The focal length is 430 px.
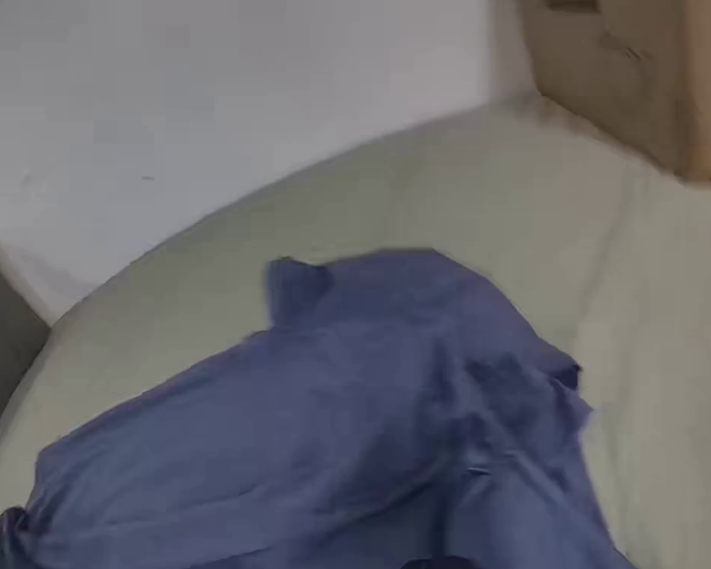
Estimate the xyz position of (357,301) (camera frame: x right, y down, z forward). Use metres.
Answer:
(0.001, 0.015, 0.373)

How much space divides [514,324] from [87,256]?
4.046 ft

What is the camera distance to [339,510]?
0.227 metres

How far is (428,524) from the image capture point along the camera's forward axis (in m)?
0.194

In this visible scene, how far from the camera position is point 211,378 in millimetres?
385

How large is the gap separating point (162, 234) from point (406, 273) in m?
0.930

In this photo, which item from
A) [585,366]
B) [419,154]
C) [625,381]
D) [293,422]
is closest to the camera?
[625,381]

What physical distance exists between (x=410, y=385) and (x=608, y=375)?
0.435 ft

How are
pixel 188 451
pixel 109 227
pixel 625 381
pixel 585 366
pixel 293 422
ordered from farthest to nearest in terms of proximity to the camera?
pixel 109 227
pixel 188 451
pixel 293 422
pixel 585 366
pixel 625 381

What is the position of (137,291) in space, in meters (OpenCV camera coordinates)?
(-0.462, -0.006, 0.855)

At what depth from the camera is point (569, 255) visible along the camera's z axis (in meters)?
0.355

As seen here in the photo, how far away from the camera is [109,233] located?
109.4 centimetres

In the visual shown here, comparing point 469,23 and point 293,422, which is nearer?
point 293,422

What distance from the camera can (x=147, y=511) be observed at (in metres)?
0.294

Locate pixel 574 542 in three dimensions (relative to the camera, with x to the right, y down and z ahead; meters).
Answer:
(0.103, 0.120, 0.158)

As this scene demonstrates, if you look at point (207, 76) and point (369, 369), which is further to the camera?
point (207, 76)

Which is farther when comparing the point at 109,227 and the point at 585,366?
the point at 109,227

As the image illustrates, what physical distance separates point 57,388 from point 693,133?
1054mm

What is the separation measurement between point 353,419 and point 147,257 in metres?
0.972

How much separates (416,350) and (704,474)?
0.202 meters

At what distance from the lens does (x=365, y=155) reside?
878 millimetres

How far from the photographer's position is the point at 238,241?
76.1 centimetres

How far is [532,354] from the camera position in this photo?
26.0 cm
